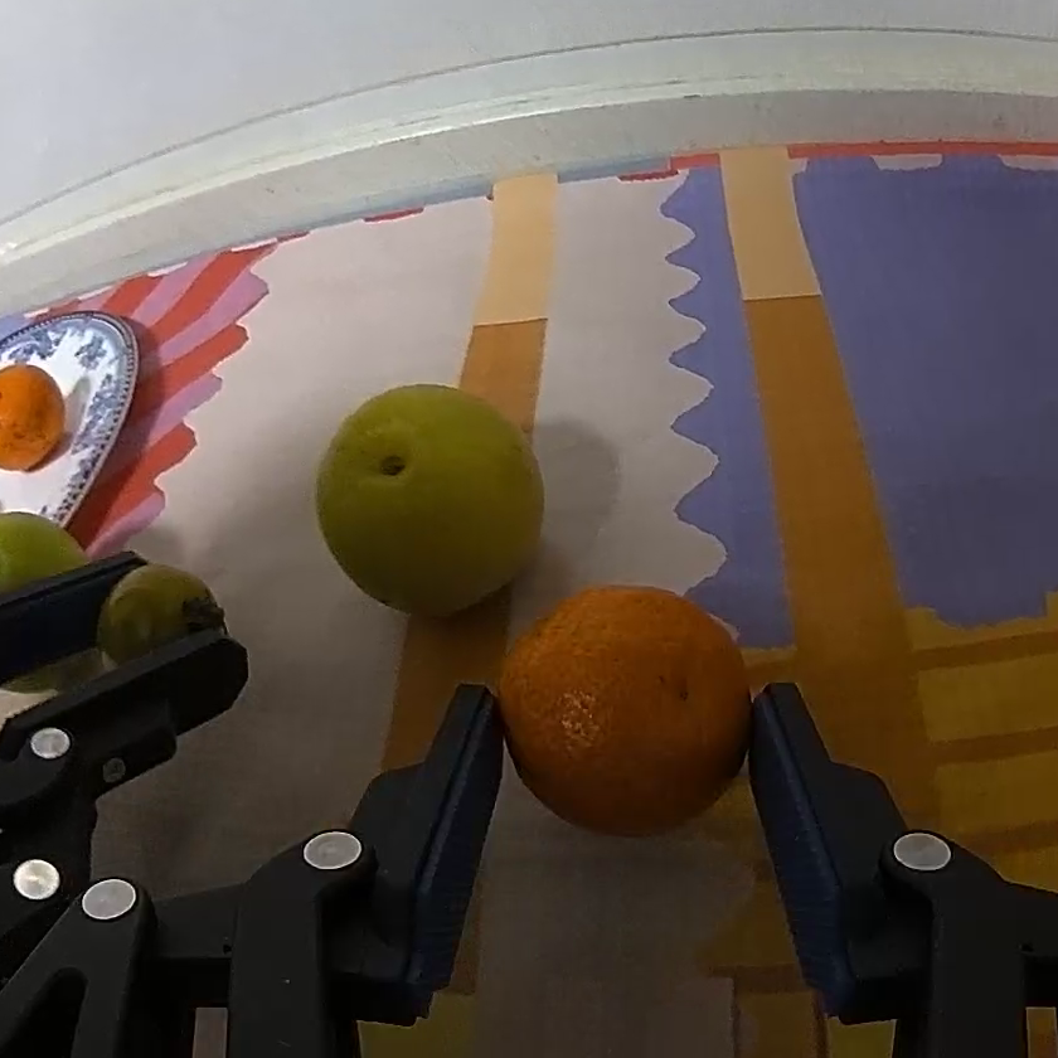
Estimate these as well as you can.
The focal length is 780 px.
Input: Could you tell me the width of the large green pear?
A: 3 cm
B: 5 cm
Output: B
Input: Camera-wise, the mat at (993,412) or the large green pear, which is closer?
A: the mat
B: the large green pear
Output: B
Input: Depth reading at the orange?
A: 4 cm
B: 6 cm
C: 11 cm
D: 2 cm
Output: C
